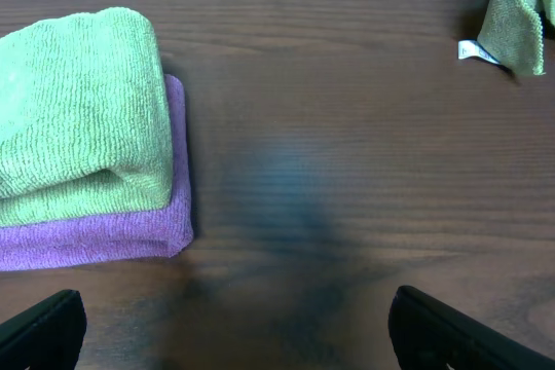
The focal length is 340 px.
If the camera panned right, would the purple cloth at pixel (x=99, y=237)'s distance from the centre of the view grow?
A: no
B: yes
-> B
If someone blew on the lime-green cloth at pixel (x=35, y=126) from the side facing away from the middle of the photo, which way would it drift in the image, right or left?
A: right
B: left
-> A
